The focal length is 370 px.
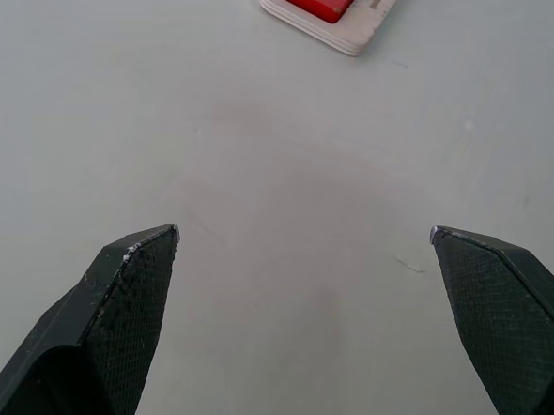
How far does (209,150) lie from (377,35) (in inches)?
4.46

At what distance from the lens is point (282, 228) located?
140mm

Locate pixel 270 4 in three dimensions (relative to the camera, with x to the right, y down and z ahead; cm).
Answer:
(-0.3, -10.5, 19.0)

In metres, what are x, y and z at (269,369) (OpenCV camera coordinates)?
(-0.002, 0.049, 0.112)

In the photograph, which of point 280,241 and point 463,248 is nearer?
point 463,248

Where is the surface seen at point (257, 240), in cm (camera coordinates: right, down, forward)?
(-0.7, 1.2, 13.7)

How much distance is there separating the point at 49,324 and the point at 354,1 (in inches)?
8.05

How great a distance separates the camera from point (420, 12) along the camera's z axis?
0.203 m

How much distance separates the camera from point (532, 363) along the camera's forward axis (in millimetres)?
62

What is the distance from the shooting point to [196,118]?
15.6 cm

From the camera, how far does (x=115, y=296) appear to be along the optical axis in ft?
0.209

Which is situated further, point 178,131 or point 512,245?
point 178,131

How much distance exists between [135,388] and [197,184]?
0.085 metres

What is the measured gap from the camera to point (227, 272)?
0.129 m

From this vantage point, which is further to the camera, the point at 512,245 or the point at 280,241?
the point at 280,241

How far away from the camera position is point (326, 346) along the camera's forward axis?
12.2cm

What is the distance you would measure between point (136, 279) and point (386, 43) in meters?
0.176

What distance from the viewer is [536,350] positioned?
61 millimetres

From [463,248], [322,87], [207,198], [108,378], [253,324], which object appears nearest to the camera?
[108,378]

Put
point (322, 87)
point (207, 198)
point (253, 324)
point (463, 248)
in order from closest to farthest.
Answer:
point (463, 248), point (253, 324), point (207, 198), point (322, 87)

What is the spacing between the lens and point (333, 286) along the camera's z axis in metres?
0.133
